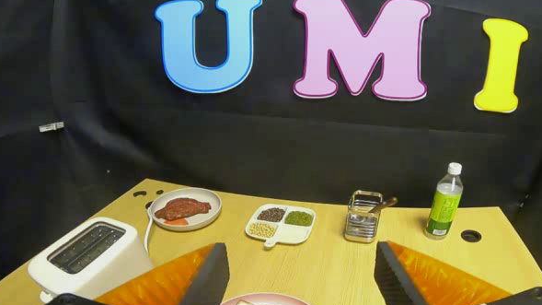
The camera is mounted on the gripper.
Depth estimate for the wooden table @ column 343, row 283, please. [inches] 20.6 in.
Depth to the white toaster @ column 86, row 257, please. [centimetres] 38.1 cm.
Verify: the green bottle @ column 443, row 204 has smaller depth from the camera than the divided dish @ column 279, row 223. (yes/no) Yes.
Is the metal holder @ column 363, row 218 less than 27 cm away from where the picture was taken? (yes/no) No.
